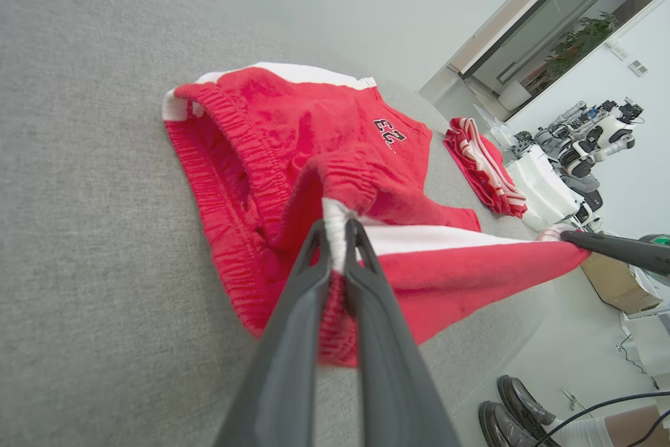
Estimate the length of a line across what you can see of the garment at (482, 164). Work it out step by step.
True size ≈ 18.2 cm
Opposite edges: (453, 118), (515, 216)
Apparent size = √((515 - 453)² + (216 - 118)²) = 116 px
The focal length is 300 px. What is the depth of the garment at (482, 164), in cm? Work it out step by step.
Depth = focal length × true size / apparent size = 300 × 18.2 / 116 = 47.1 cm
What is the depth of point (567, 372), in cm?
119.5
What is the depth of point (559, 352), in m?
1.252
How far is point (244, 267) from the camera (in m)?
0.145
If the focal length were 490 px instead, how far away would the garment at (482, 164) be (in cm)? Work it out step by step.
Depth = focal length × true size / apparent size = 490 × 18.2 / 116 = 76.9 cm
